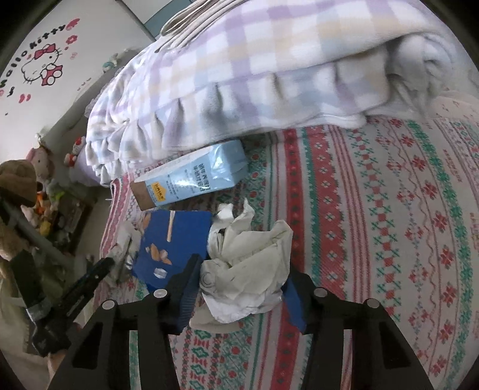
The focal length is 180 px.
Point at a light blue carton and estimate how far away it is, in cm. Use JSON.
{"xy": [195, 180], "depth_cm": 14.6}
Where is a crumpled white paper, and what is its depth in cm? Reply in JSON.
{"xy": [248, 264], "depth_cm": 9.6}
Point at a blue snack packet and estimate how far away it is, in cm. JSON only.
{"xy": [176, 236], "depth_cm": 15.1}
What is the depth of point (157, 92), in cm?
16.0
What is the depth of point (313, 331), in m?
0.062
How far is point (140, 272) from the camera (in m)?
0.142
